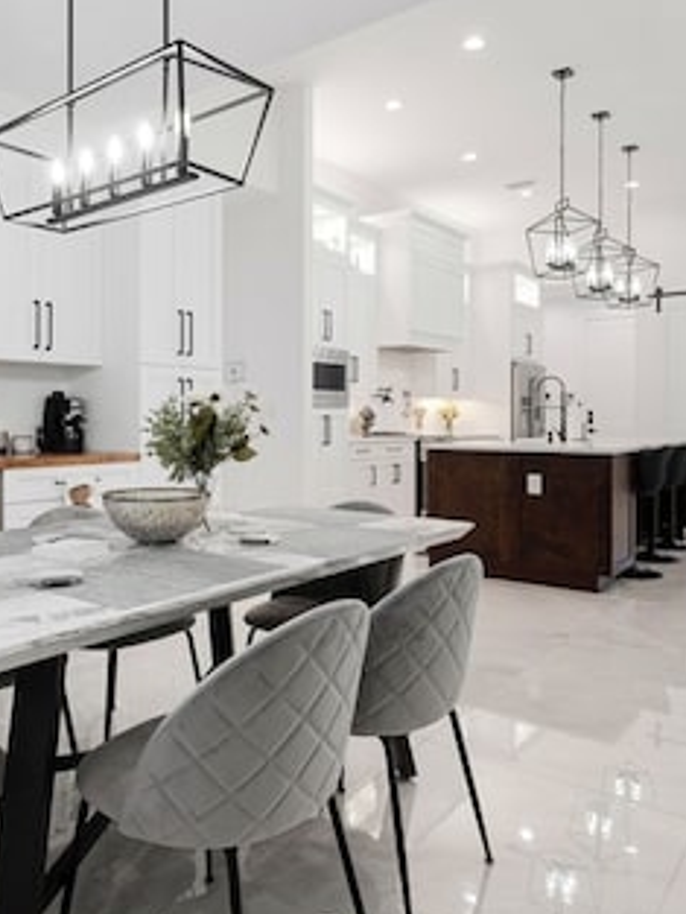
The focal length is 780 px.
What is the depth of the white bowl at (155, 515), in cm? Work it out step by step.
Opposite edges: (103, 509), (208, 505)
Actual size ≈ 28.5 cm
Size in the image = √((208 - 103)² + (509 - 505)²) = 105 px
Distance from the camera = focal length · actual size / size in the image = 780 · 28.5 / 105 = 211.7 cm
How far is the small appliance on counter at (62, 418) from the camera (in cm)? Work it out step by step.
Opposite edges: (62, 390), (62, 454)
Actual size ≈ 36.5 cm
Size in the image = 454 - 390 = 64 px
Distance from the camera = focal length · actual size / size in the image = 780 · 36.5 / 64 = 444.8 cm
